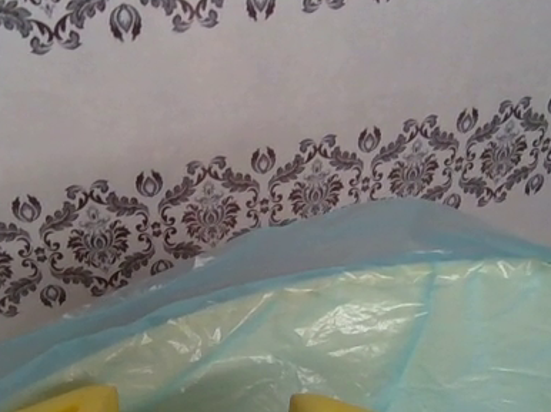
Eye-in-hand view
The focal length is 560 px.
The camera sees pixel x=496, y=187 at a depth of 36.3 cm.
In this image, the depth of pixel x=254, y=215 is roughly 30.6 cm.
Going straight from pixel x=254, y=215 to pixel x=500, y=146 covers 15.2 cm.
The distance of pixel x=496, y=187 from pixel x=236, y=408 is about 29.0 cm.
Pixel x=408, y=321 is at a depth of 11.9 cm.
The range from the camera to pixel x=220, y=127 is 27.1 cm.
